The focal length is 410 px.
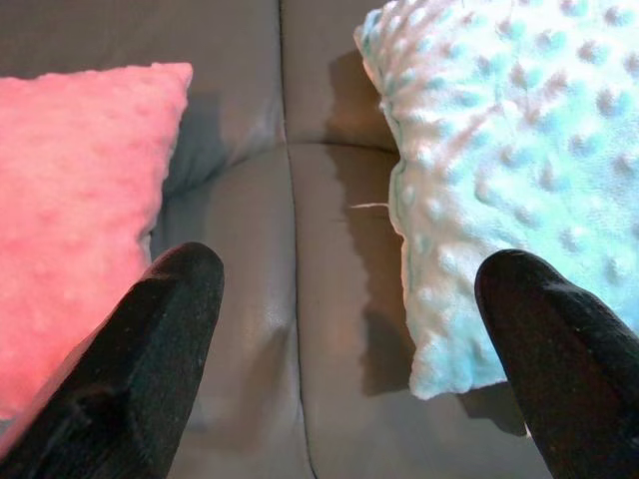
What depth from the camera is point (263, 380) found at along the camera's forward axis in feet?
0.829

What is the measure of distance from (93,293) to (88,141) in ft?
0.310

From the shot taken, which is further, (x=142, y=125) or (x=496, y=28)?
(x=142, y=125)

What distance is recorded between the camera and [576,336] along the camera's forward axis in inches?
2.61

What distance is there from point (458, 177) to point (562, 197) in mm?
43

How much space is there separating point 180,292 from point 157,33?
15.39 inches

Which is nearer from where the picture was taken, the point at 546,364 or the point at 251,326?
the point at 546,364

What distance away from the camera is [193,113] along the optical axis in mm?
346

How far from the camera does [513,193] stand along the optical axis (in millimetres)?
173

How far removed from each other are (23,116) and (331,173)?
7.86 inches

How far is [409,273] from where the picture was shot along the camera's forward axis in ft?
0.701

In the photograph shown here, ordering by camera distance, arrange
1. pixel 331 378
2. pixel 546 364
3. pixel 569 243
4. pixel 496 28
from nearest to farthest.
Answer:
1. pixel 546 364
2. pixel 569 243
3. pixel 496 28
4. pixel 331 378

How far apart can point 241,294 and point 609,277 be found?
0.677 feet

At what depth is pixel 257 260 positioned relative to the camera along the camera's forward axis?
28.6 centimetres

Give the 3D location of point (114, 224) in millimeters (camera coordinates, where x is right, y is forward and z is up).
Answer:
(-118, 231, 10)

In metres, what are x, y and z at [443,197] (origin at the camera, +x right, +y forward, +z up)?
(0.057, 0.189, 0.020)

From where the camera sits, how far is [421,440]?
0.235 meters

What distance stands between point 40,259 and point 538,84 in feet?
0.840

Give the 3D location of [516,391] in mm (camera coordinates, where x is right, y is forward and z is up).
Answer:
(42, 86, -32)

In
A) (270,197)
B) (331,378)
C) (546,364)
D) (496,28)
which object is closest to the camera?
(546,364)

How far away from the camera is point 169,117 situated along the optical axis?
0.942 ft

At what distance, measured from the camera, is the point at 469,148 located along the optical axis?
0.186m

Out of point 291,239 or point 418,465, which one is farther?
point 291,239
